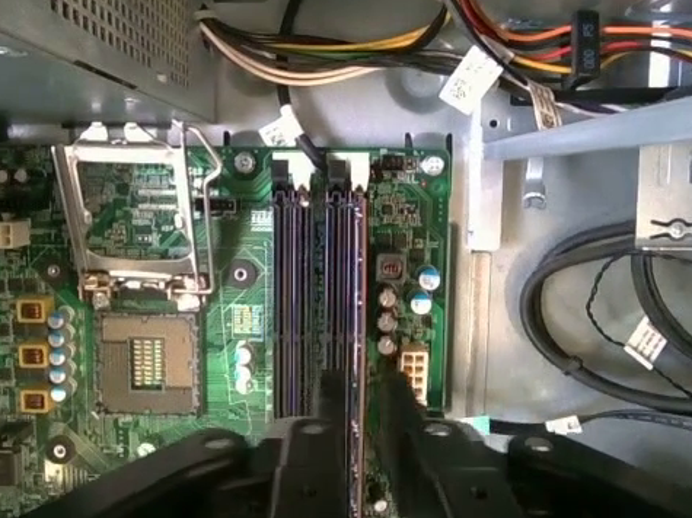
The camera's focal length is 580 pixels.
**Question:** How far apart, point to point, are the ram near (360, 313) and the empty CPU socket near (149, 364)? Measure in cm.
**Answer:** They're about 9 cm apart.

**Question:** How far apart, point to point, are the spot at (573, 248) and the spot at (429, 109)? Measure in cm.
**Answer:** They're about 8 cm apart.

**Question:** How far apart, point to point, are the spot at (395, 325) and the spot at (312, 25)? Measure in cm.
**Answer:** They're about 12 cm apart.

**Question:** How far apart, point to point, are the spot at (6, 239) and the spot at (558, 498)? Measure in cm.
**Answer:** They're about 20 cm apart.

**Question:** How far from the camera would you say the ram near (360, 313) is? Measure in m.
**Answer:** The depth is 0.21 m.

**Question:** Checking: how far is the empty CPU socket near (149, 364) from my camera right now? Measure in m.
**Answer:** 0.23 m, roughly.

